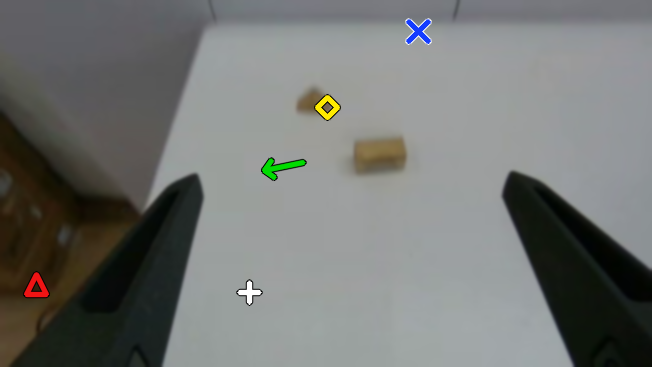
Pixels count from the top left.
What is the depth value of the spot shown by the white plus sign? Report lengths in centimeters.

~41.5 cm

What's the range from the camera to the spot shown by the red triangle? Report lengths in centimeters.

~113.4 cm

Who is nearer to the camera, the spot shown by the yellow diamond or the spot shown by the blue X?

The spot shown by the yellow diamond

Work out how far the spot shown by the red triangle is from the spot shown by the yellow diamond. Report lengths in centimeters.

~108.9 cm

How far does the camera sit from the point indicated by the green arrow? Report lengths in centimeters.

~50.5 cm

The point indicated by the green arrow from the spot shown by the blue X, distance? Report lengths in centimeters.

~35.3 cm

